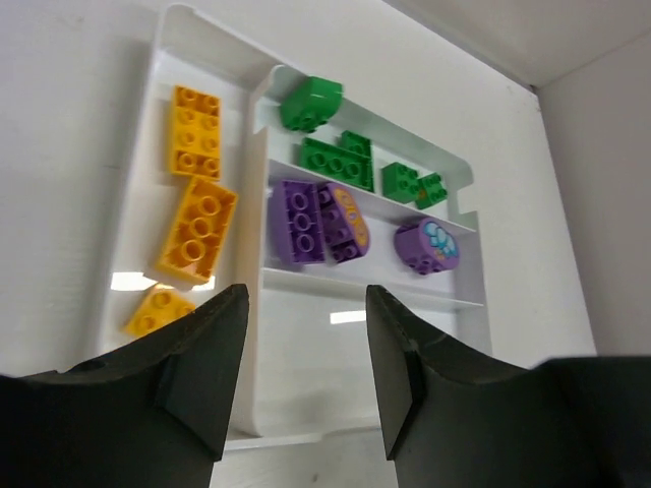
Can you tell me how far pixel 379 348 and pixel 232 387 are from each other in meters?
0.048

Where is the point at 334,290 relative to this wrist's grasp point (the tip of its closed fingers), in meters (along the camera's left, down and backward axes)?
(-0.011, 0.016, -0.171)

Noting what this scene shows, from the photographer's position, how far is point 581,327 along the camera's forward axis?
0.622 m

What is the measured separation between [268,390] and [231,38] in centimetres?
24.7

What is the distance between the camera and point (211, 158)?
0.268 metres

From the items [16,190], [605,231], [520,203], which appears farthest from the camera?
[605,231]

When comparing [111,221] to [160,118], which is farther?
[160,118]

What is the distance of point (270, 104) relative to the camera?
33.0 cm

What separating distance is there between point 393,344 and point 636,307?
716 millimetres

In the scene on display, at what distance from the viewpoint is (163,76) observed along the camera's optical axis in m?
0.278

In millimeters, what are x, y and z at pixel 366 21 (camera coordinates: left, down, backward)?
(-45, -260, -450)

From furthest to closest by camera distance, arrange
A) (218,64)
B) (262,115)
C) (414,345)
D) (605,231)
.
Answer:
(605,231)
(262,115)
(218,64)
(414,345)

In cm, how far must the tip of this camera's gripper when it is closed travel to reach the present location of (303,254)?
14.7

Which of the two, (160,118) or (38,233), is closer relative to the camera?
(38,233)

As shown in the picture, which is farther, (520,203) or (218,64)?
(520,203)

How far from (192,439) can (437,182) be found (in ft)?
1.246

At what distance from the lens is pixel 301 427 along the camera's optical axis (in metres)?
0.284

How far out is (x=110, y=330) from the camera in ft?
0.737

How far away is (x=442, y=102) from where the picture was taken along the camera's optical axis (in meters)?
0.512

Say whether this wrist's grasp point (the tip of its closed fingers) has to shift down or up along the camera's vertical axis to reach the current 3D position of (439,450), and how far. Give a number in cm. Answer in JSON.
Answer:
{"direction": "down", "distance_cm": 1.7}

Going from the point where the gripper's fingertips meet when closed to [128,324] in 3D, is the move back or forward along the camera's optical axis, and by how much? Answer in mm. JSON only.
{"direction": "forward", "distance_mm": 65}

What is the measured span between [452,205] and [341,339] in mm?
226

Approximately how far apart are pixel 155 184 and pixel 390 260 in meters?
0.217

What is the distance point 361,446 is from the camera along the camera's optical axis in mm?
315

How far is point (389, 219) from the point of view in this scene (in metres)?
0.387

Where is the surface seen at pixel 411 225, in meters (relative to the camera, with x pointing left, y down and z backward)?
(-0.083, -0.024, -0.392)

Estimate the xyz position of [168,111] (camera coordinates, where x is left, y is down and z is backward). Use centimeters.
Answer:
(11.1, -9.6, -27.5)
